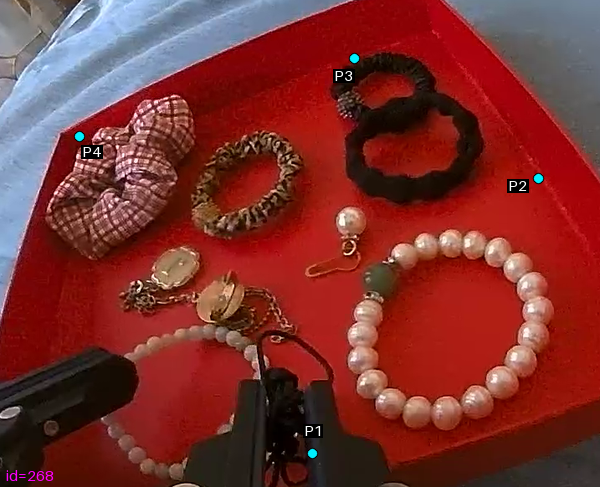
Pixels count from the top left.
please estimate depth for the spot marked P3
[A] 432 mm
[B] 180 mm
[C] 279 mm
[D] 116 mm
C
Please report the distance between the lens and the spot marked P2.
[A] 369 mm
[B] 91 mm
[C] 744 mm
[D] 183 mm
D
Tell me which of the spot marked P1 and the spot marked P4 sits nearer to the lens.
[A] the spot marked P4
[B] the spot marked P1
B
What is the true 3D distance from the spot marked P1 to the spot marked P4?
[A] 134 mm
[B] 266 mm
B
